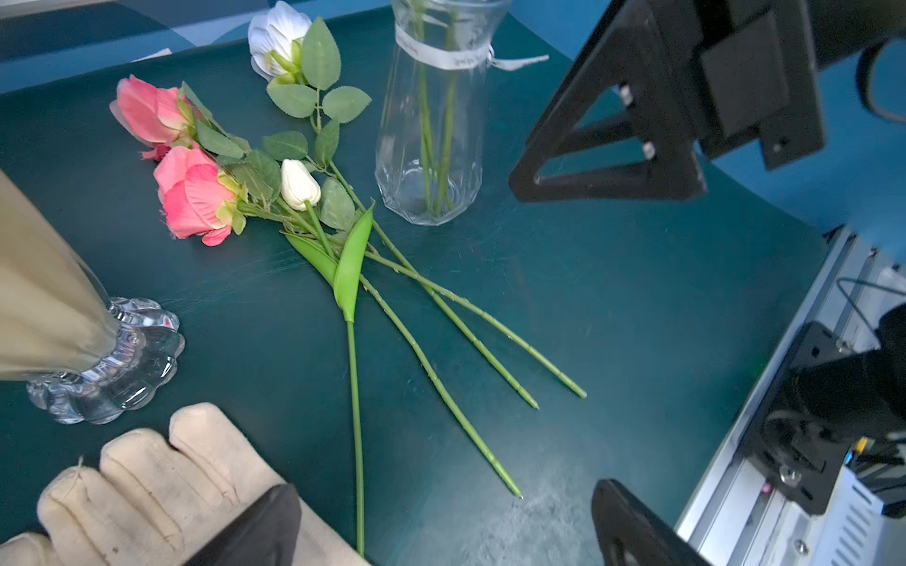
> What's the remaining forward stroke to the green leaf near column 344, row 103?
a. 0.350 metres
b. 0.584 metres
a
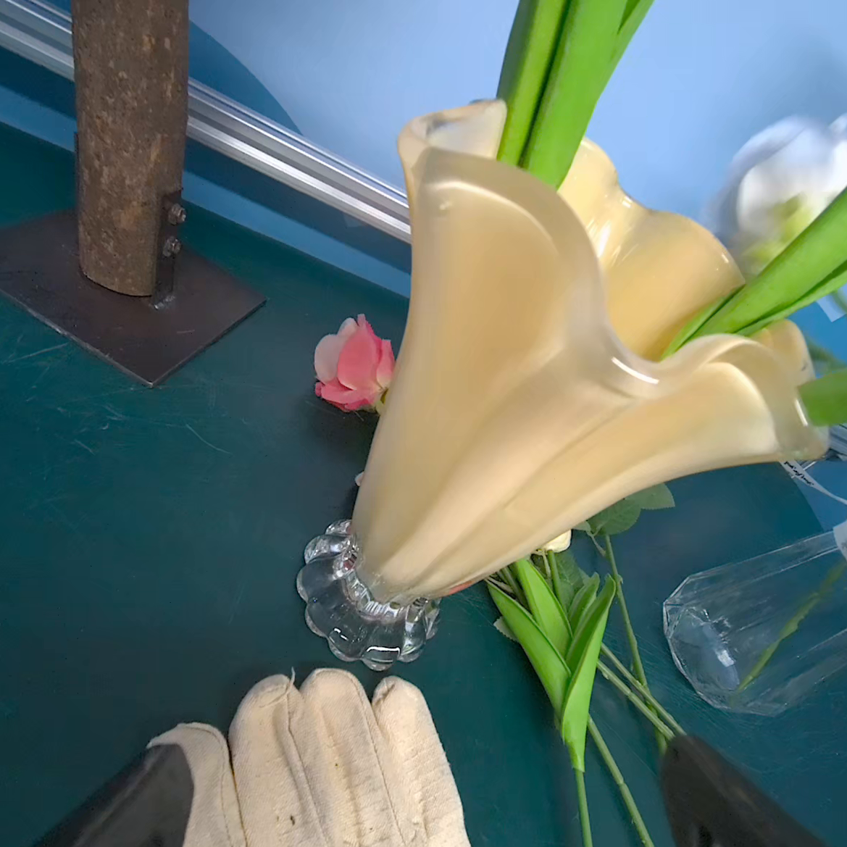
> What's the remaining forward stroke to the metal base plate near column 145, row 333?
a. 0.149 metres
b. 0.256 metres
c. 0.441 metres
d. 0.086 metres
b
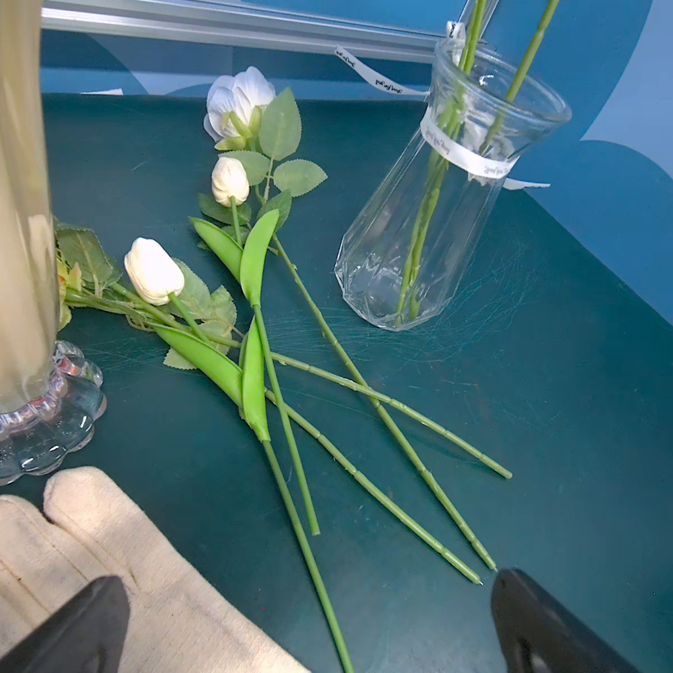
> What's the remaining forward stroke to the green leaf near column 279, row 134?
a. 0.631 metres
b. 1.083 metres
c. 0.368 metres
c
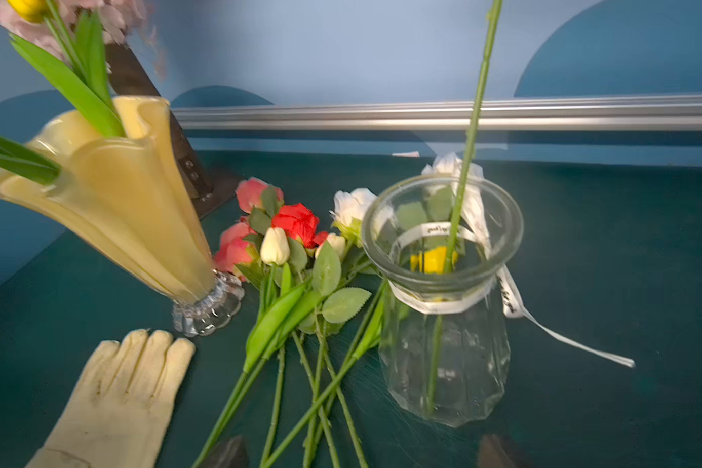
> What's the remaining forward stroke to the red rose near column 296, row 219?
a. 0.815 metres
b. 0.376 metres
b
